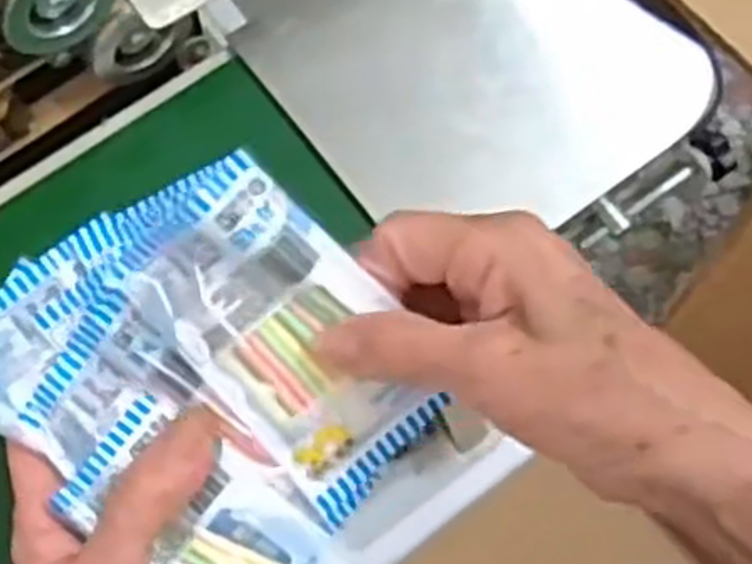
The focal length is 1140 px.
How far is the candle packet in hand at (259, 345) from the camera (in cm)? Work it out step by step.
Opposite edges: (169, 210), (403, 446)
Physical size ~ 10.2 cm
Size in pixels = sqrt((403 - 169)**2 + (446 - 210)**2) = 332 px
Depth = focal length * physical size / size in pixels = 1140 * 10.2 / 332 = 35.0 cm
